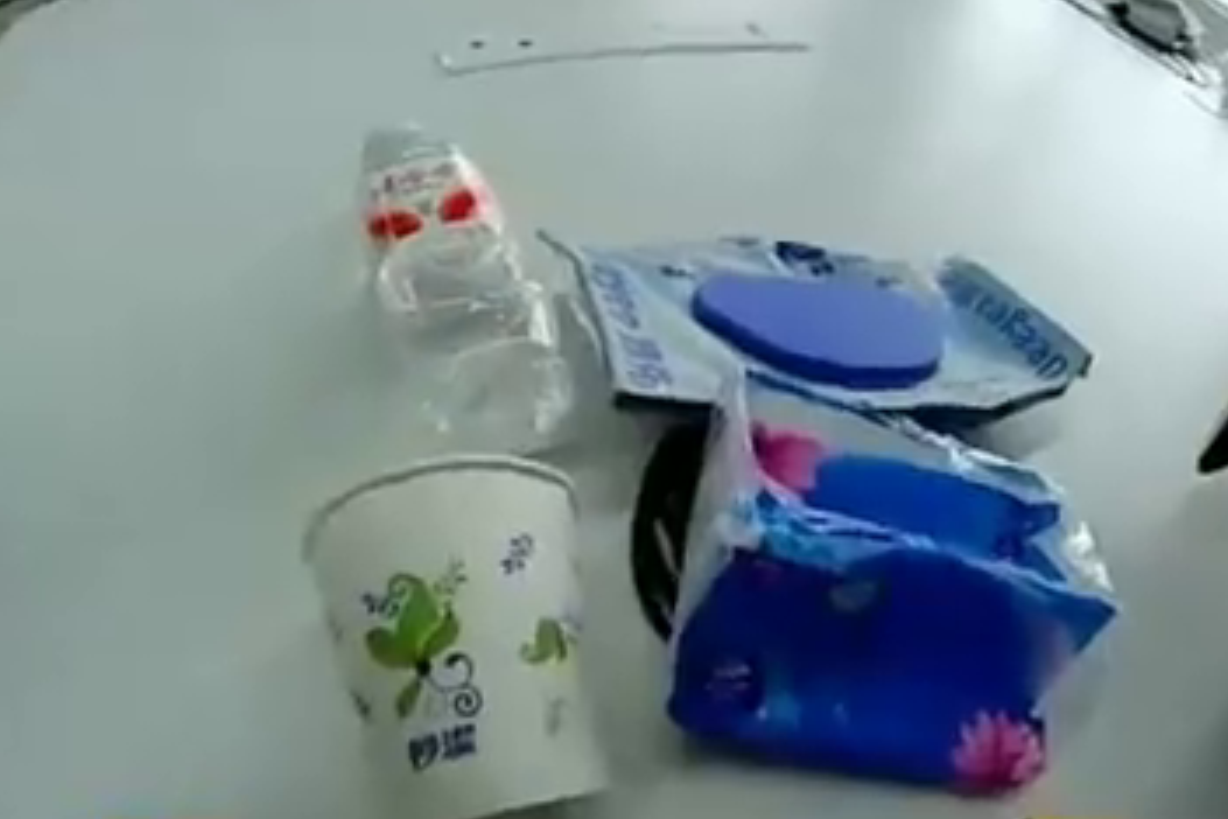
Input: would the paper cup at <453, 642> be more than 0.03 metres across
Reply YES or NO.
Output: YES
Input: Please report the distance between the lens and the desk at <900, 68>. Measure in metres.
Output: 0.512 metres from the camera.
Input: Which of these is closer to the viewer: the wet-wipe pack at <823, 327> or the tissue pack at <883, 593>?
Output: the tissue pack
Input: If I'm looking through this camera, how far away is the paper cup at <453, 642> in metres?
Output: Somewhere near 0.153 metres.
